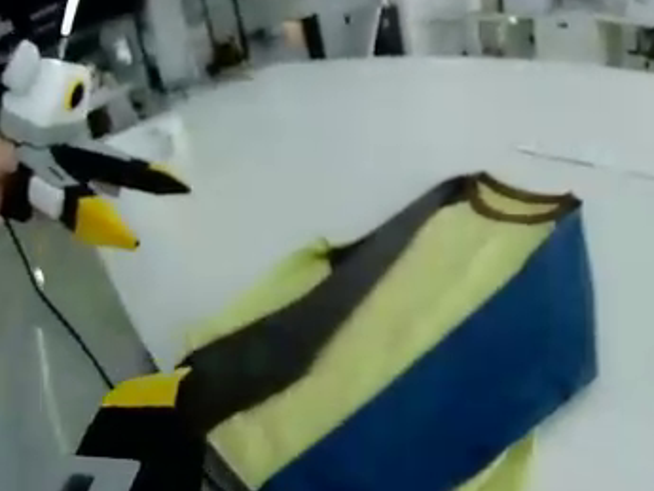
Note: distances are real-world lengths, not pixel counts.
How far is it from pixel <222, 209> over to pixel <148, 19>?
7.314 metres

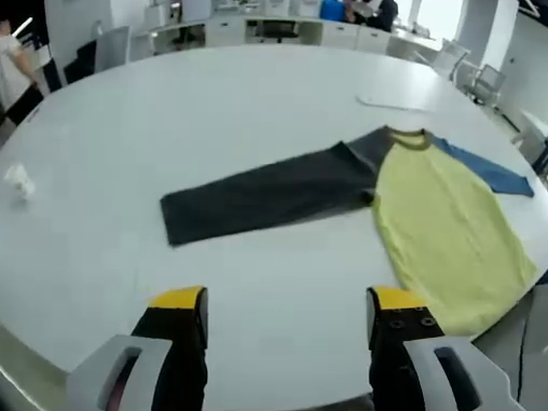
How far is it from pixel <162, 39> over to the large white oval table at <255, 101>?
3.001 metres

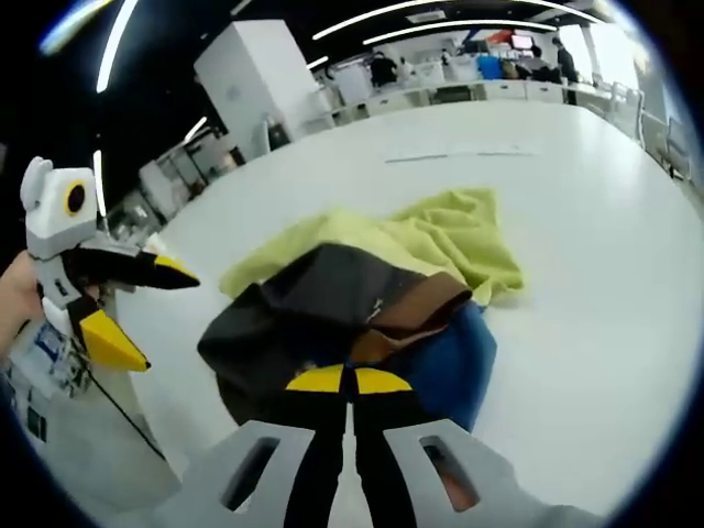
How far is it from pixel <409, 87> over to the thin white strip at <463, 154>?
2.172 metres

